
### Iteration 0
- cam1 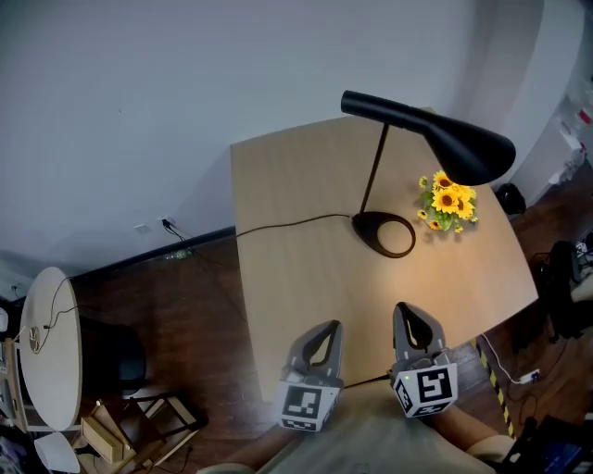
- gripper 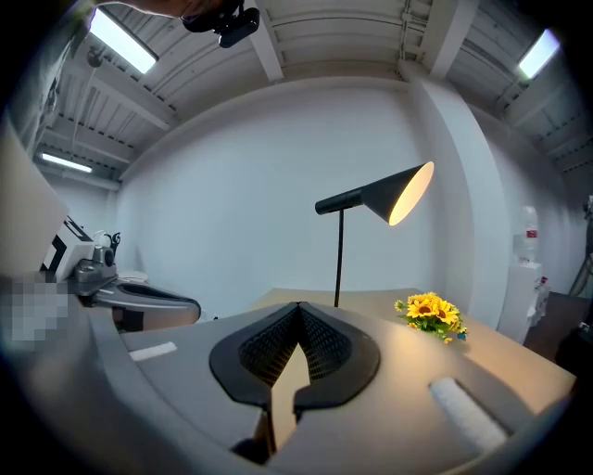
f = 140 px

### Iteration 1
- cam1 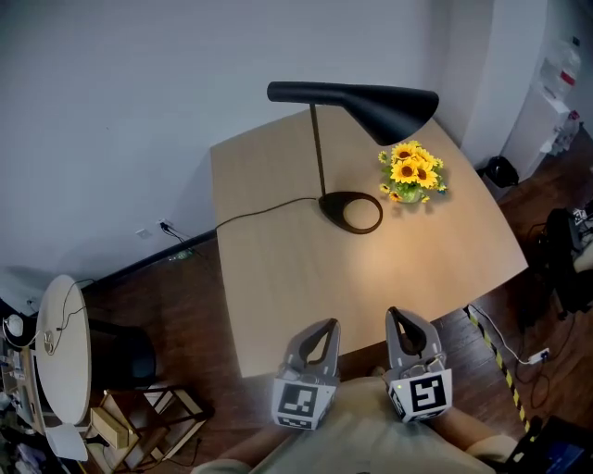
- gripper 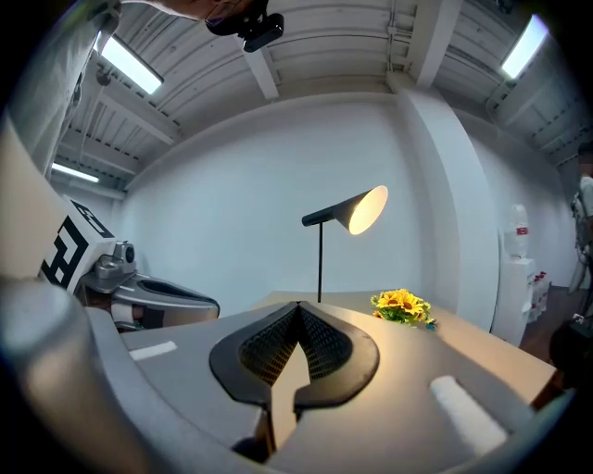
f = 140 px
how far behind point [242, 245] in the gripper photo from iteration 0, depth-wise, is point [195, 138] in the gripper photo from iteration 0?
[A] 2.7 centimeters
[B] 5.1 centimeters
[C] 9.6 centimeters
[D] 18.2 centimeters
[D] 18.2 centimeters
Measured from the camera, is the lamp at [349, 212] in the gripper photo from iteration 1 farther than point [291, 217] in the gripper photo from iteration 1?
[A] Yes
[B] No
[B] No
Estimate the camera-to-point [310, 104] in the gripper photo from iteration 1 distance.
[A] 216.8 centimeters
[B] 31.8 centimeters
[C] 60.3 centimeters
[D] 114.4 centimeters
[D] 114.4 centimeters
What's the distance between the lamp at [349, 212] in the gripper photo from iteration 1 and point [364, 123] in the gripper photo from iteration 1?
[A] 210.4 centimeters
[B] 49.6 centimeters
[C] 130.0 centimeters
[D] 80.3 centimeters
[C] 130.0 centimeters
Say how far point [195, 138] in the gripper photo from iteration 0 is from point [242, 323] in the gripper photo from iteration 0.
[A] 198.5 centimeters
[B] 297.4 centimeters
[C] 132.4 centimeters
[A] 198.5 centimeters
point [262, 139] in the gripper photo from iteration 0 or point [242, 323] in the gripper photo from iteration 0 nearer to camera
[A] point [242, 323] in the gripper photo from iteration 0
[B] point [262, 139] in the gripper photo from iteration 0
[A] point [242, 323] in the gripper photo from iteration 0
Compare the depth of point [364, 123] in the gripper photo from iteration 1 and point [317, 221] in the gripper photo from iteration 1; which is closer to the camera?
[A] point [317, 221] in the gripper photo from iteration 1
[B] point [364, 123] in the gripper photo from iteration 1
[A] point [317, 221] in the gripper photo from iteration 1
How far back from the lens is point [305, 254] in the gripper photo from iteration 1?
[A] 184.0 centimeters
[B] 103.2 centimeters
[B] 103.2 centimeters
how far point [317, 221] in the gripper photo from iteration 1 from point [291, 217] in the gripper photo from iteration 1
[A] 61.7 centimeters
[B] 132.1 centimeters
[A] 61.7 centimeters
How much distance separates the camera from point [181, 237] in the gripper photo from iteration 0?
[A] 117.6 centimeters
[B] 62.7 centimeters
[A] 117.6 centimeters
